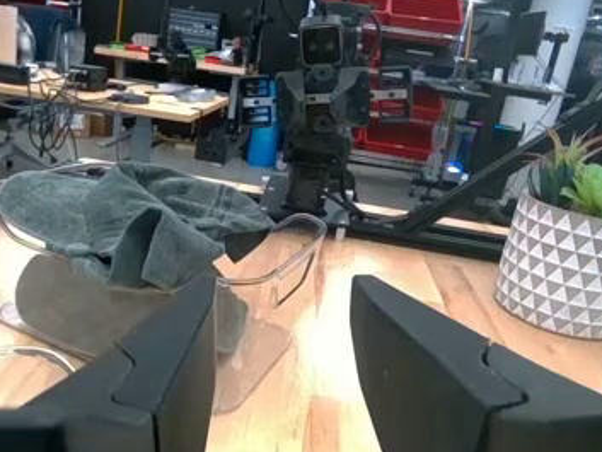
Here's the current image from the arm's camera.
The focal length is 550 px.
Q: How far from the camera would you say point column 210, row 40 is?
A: 4.556 metres
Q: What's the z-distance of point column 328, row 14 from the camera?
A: 0.609 metres
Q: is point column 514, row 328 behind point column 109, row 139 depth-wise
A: no
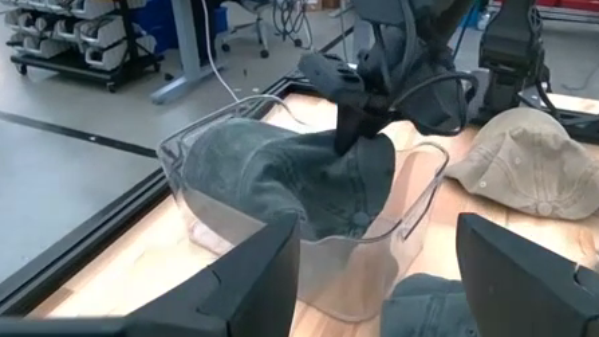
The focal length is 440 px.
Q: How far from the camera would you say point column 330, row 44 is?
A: 3.522 metres
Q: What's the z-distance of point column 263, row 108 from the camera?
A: 0.715 metres
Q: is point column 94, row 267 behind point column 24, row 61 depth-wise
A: no
